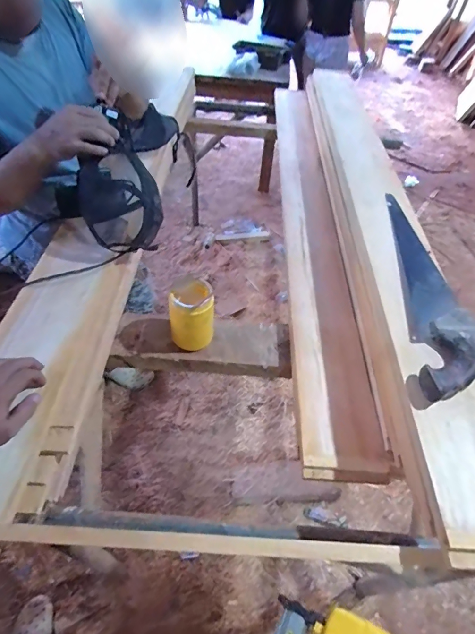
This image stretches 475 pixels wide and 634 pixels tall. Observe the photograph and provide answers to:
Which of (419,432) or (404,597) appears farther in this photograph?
(404,597)

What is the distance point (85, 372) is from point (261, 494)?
3.252 feet

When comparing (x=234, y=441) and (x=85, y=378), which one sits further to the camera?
(x=234, y=441)

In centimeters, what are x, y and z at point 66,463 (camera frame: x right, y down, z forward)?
(-28.1, 24.0, 60.1)

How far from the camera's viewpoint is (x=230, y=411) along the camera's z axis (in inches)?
63.38

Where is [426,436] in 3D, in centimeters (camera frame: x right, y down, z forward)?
(27.9, 17.7, 54.2)

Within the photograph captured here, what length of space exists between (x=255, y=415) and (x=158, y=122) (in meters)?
1.188

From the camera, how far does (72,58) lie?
857mm

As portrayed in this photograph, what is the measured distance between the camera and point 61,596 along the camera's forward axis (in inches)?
45.97

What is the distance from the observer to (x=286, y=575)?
1.245m

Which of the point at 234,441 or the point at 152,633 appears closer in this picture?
the point at 152,633

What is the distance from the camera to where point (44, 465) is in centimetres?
56.7

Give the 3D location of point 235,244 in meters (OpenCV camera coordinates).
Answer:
(-0.014, -0.463, 2.357)

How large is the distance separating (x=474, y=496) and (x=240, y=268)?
184.8 centimetres

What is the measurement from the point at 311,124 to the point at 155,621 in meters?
1.874

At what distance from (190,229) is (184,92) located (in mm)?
1018

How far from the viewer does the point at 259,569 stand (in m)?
1.245

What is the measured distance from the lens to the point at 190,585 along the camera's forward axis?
3.916 ft

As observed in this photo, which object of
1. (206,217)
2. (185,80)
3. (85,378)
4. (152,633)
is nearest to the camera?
(85,378)

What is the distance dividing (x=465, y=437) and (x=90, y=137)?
2.705 feet

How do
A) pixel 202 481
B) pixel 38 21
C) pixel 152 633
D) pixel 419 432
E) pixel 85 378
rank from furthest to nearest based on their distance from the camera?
pixel 202 481, pixel 152 633, pixel 38 21, pixel 85 378, pixel 419 432

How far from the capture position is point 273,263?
229.0 centimetres

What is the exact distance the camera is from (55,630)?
1.102m
